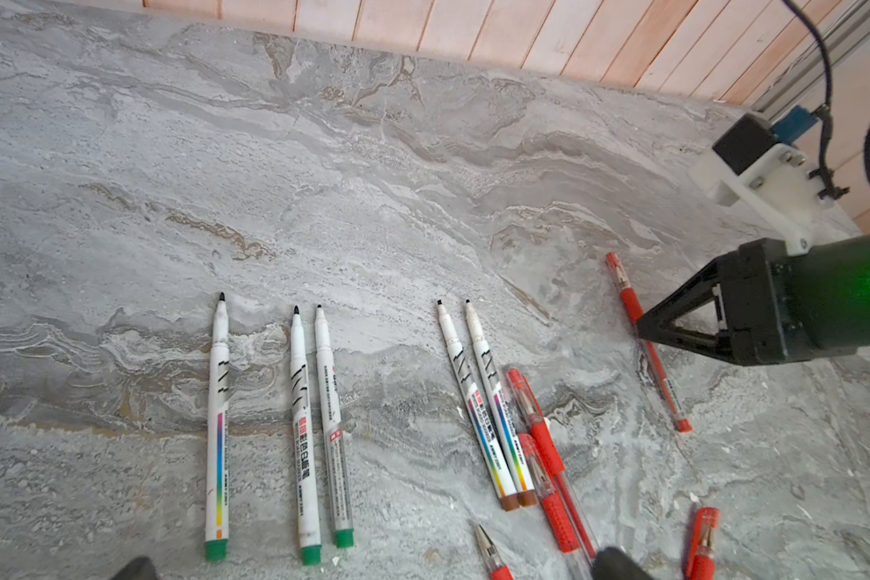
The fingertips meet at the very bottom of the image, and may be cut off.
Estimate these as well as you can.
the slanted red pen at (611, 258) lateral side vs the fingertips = right
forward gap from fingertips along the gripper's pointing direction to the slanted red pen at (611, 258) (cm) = 30.6
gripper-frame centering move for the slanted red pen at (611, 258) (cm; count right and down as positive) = (20.7, 4.1)
